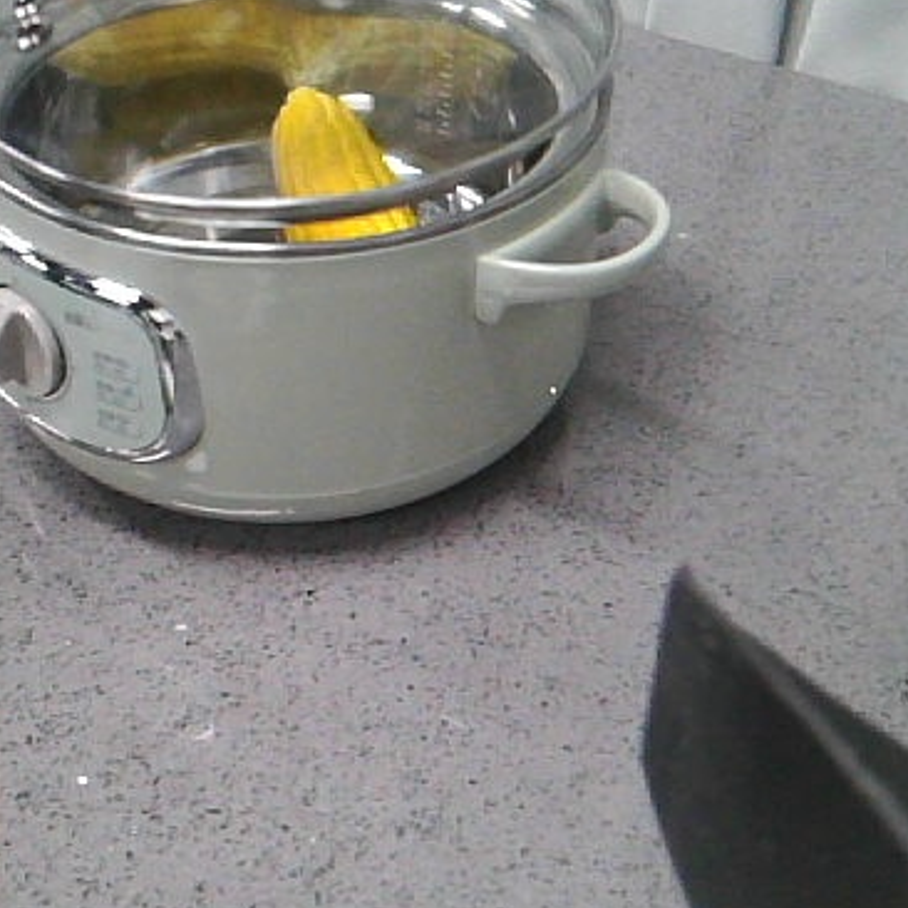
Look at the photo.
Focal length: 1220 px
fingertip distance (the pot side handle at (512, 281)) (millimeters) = 272
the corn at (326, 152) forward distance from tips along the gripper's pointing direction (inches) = 14.9
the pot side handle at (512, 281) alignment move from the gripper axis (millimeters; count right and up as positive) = (64, -32)
